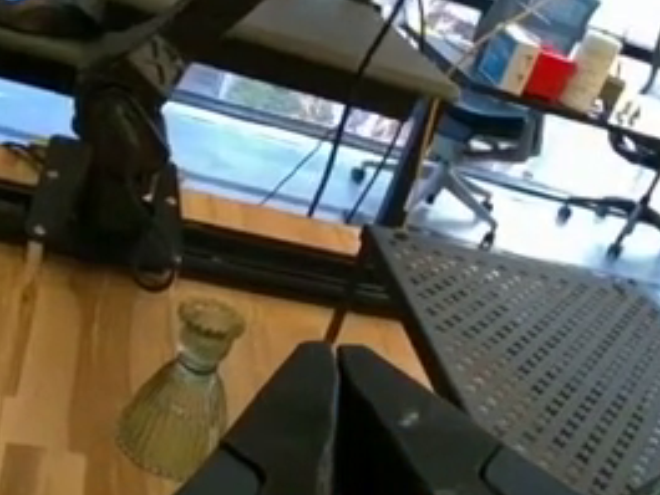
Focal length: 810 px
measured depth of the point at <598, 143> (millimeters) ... 3703
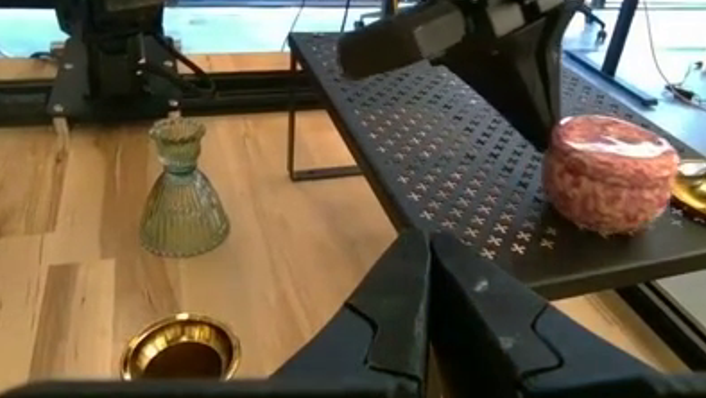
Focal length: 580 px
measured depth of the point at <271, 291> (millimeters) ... 424
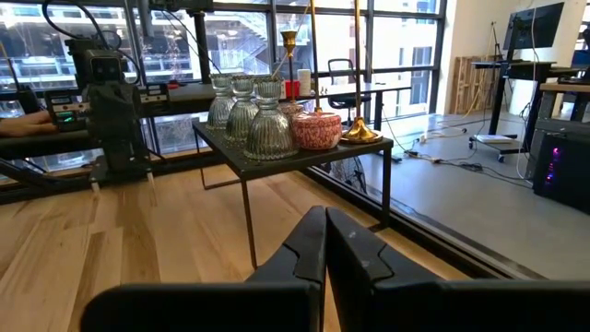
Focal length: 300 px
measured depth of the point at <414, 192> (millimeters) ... 2514
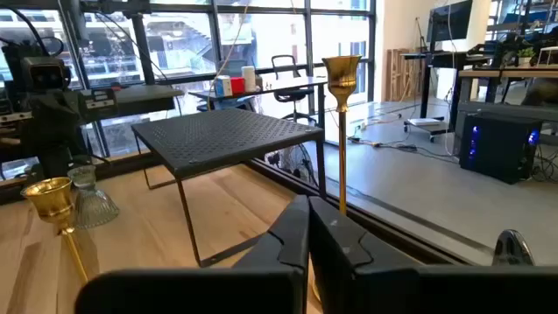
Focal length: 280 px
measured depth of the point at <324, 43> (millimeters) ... 4614
